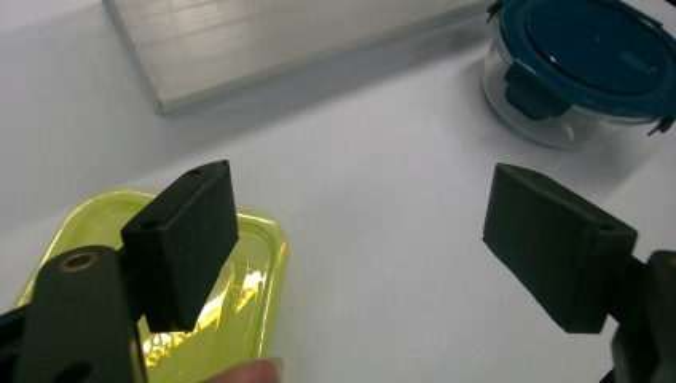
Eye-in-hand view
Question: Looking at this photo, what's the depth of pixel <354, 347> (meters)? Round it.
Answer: 0.20

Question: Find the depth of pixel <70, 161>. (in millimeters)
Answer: 235

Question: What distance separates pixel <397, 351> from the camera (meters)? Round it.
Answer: 0.20

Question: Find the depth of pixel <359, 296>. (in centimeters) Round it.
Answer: 22

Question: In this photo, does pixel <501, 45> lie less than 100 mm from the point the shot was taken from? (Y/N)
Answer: N

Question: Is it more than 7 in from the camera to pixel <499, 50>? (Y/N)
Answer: Y

